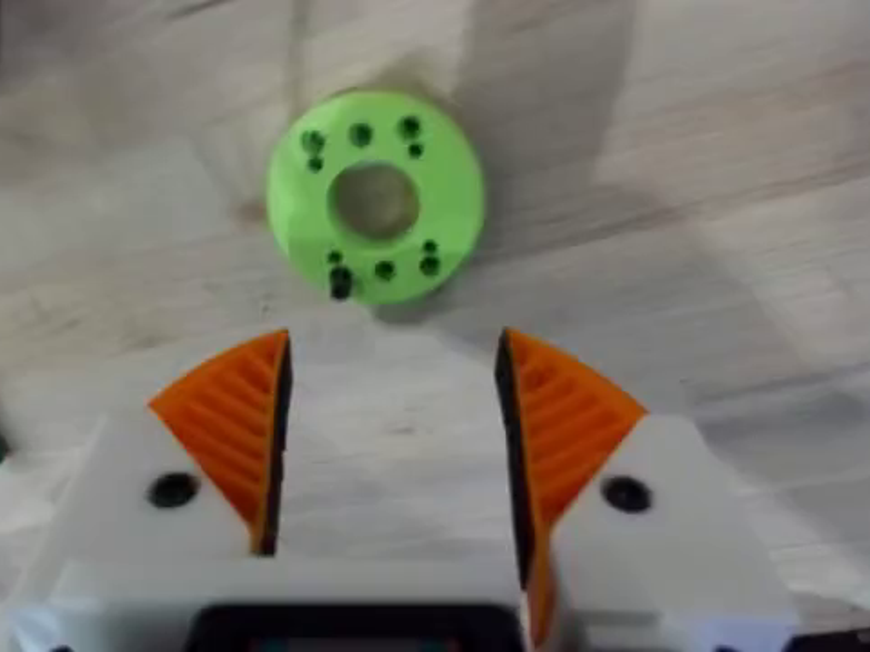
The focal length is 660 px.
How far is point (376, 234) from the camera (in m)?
0.291
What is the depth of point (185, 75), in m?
0.275
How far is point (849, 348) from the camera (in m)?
0.288
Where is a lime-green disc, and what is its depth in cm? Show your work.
Pixel: (372, 129)
Edge pixels: (267, 197), (483, 197)
Size in the image = 483 - 267 = 216 px
True size ≈ 8.7 cm
Depth = focal length * true size / size in the image = 660 * 8.7 / 216 = 26.6 cm
